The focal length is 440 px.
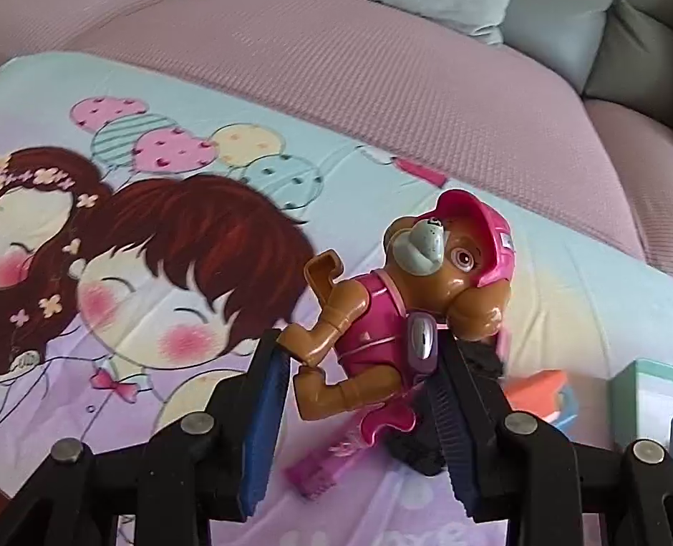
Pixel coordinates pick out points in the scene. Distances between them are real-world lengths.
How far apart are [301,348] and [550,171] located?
433 millimetres

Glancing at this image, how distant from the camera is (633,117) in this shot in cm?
69.0

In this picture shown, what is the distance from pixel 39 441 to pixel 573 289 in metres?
0.360

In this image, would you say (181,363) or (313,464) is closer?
(313,464)

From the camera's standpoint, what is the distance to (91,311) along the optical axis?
212 millimetres

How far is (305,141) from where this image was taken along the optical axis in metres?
0.350

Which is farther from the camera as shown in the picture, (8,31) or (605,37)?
(605,37)

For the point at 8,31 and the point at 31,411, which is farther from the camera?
the point at 8,31

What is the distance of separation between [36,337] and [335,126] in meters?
0.312

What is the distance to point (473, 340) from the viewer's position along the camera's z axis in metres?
0.117

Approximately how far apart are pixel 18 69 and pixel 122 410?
1.253 ft

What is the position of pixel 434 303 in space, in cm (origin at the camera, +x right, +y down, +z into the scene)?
(2.6, 0.8, 11.6)

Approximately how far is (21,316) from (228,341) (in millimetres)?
120

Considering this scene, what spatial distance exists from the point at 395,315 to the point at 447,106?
41.5 centimetres

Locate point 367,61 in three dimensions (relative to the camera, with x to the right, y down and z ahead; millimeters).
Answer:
(36, -253, 484)

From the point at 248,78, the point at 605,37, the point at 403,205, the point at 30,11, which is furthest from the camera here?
the point at 605,37

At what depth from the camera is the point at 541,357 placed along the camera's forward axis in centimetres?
26.0

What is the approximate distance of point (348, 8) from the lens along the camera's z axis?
589mm

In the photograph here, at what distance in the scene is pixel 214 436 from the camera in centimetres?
7.7

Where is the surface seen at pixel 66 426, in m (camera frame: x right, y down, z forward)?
(-0.129, 0.077, 0.174)

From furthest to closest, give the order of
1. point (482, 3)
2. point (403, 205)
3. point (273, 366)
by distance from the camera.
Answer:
point (482, 3)
point (403, 205)
point (273, 366)

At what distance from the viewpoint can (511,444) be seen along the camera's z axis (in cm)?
7.3

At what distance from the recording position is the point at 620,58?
70.5cm
